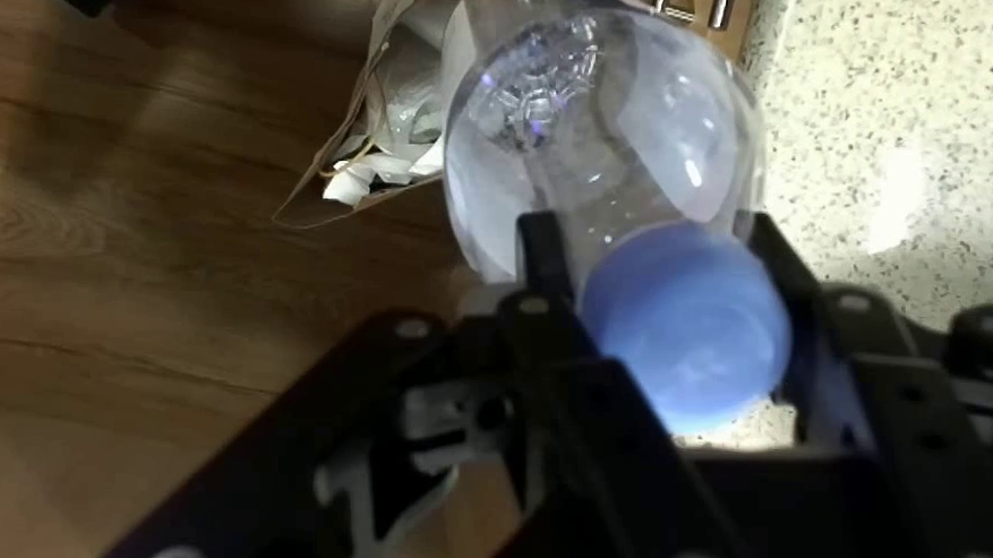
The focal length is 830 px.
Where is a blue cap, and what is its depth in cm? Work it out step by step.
Position in the image: (684, 315)
Edge pixels: (625, 240), (758, 399)
Apparent size = sqrt((758 - 625)^2 + (399 - 240)^2) = 207 px
Real size: about 3.4 cm
Depth = focal length * real size / apparent size = 830 * 3.4 / 207 = 13.6 cm
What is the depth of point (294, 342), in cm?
120.6
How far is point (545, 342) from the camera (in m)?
0.12
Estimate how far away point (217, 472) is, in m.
0.09
